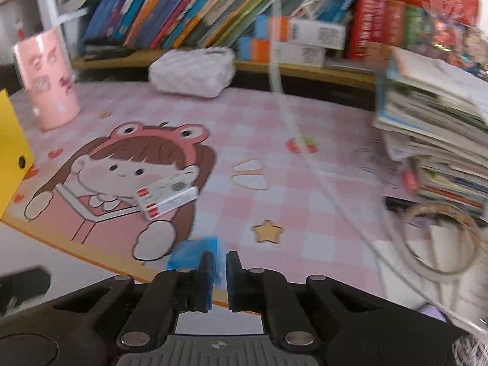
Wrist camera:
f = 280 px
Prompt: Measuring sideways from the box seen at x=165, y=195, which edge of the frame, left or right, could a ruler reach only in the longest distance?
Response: right

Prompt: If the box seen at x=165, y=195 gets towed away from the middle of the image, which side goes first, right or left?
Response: left

